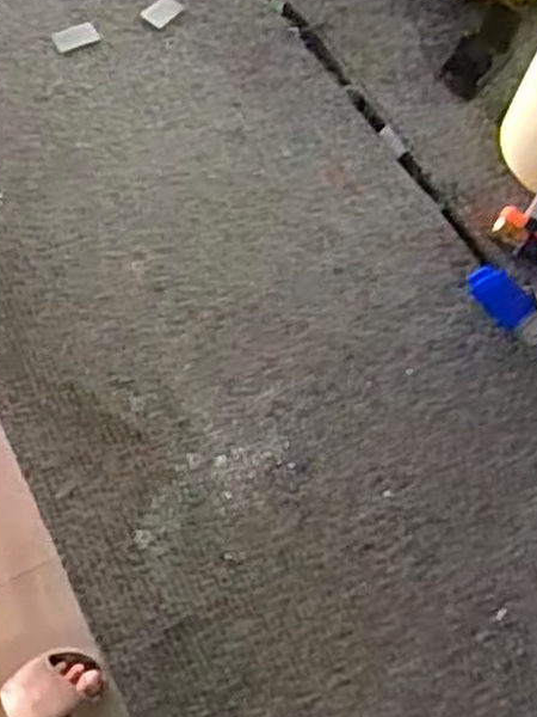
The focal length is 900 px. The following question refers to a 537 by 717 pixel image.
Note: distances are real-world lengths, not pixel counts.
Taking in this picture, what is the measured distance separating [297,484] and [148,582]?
0.081 meters

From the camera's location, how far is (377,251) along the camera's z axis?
48.2 cm

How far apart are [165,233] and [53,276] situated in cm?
6.4

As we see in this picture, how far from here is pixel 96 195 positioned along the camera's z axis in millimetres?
485

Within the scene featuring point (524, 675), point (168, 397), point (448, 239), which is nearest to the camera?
point (524, 675)

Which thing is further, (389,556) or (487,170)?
(487,170)

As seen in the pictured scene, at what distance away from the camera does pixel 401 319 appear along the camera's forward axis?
46.4 cm

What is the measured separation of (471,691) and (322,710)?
62 millimetres

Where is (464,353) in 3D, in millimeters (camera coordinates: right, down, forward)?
(96, -3, 456)

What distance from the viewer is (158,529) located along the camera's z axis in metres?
0.413

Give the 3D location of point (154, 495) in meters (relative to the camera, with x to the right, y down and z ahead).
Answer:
(-0.054, 0.063, 0.419)

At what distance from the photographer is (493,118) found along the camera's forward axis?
52.7cm

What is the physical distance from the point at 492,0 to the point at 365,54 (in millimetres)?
79

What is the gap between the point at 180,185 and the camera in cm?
49.0

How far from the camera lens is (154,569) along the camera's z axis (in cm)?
40.6

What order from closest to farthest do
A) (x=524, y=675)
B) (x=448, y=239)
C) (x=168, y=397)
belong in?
1. (x=524, y=675)
2. (x=168, y=397)
3. (x=448, y=239)

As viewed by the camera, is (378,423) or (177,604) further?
(378,423)

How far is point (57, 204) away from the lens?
482 millimetres

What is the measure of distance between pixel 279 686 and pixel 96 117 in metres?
0.320

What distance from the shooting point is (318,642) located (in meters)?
0.397

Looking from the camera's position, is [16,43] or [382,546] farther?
[16,43]

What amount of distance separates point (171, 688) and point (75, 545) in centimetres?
7.4

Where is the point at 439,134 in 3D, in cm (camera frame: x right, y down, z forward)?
(9.7, -12.9, 51.7)
